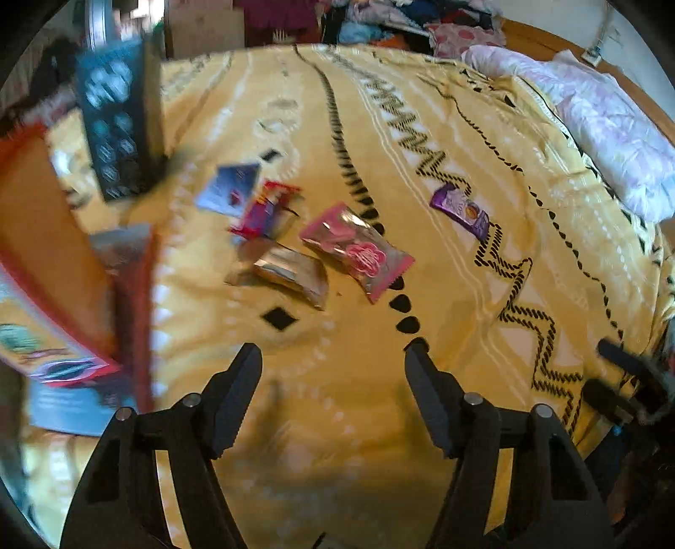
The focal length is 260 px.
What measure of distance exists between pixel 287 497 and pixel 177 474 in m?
0.100

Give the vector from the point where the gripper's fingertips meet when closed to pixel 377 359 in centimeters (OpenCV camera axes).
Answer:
(2.8, 1.7, 3.5)

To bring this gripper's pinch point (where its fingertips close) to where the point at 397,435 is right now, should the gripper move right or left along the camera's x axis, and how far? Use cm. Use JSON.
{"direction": "right", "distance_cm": 3.8}

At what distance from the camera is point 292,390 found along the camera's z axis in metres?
0.147

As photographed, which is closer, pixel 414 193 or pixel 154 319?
pixel 154 319

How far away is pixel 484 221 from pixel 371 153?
0.554 feet

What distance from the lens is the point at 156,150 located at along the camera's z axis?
21.2cm

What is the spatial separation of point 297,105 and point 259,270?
35.5 cm

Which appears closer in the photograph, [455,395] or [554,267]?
[455,395]

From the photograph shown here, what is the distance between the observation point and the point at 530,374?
0.160m

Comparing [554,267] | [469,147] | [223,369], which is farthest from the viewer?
[469,147]

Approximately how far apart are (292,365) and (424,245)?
0.157 metres

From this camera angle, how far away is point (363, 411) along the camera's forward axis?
14.4cm

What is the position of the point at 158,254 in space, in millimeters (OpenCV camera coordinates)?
(-150, -23, 182)

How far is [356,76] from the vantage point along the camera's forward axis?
52.9cm

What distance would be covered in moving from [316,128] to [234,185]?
0.603ft

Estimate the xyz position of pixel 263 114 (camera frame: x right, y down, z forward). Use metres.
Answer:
(-0.115, -0.265, 0.338)

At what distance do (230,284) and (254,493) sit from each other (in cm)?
14.2

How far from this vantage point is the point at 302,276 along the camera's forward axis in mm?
178

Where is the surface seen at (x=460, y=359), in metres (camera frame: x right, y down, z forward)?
(0.091, 0.057, 0.170)

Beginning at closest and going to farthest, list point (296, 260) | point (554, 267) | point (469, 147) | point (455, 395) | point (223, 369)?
point (455, 395) → point (223, 369) → point (296, 260) → point (554, 267) → point (469, 147)

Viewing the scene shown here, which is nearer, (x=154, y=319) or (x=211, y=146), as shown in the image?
(x=154, y=319)

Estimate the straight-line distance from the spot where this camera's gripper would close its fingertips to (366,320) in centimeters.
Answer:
5.5

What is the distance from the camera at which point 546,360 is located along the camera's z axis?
0.167 m

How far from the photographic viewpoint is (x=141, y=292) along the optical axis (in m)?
0.154

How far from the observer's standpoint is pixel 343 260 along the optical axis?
0.650 feet

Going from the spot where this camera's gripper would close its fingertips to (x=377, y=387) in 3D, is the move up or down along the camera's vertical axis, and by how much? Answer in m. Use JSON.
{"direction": "down", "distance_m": 0.032}
